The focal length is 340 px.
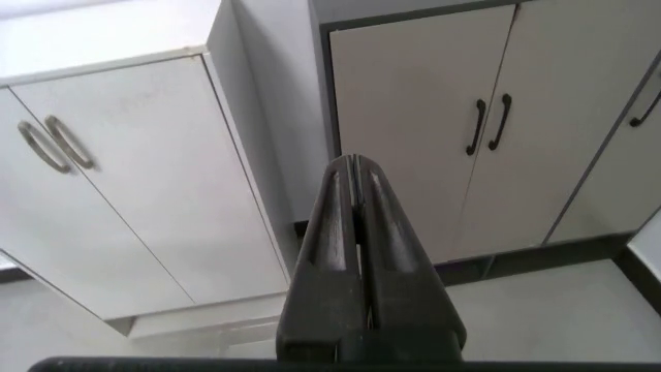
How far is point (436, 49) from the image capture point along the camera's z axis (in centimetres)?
51.7

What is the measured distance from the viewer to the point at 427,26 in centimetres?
48.7

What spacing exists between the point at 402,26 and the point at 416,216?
1.540 feet

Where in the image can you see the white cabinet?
[124,186]

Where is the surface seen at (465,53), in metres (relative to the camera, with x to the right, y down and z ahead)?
(0.217, -0.209, 0.531)

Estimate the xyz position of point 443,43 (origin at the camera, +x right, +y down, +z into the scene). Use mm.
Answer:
(176, -216, 512)

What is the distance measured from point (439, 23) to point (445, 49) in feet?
0.148

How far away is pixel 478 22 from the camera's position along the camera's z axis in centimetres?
50.0

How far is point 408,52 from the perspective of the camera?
512 mm

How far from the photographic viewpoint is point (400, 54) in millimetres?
510

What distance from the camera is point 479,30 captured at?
509mm

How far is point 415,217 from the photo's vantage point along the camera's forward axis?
0.823 metres

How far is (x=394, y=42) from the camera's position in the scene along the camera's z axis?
49.6cm
